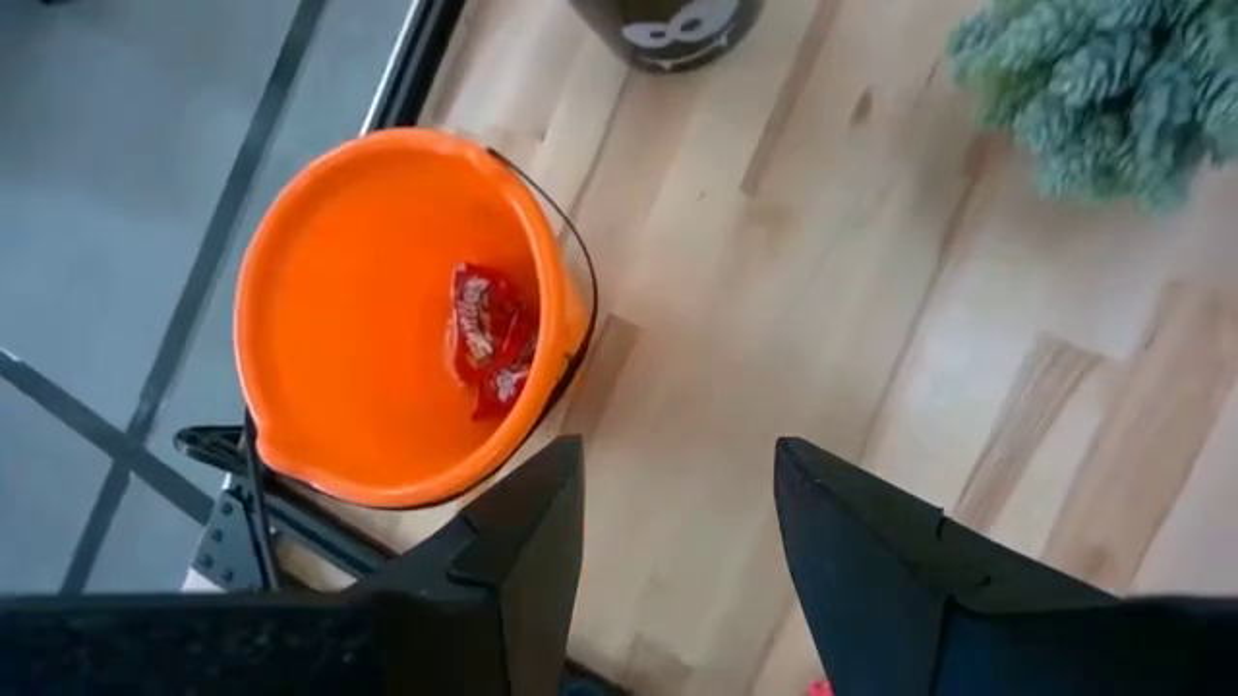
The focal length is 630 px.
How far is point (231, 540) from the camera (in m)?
0.426
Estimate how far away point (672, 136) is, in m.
0.383
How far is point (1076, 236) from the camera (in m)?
0.321
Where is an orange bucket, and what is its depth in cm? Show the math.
Position in the image: (407, 205)
Endpoints: (328, 153), (467, 489)
Apparent size = sqrt((467 - 328)**2 + (489 - 153)**2) = 364 px
Actual size ~ 16.7 cm
Depth = focal length * actual size / apparent size = 630 * 16.7 / 364 = 28.9 cm
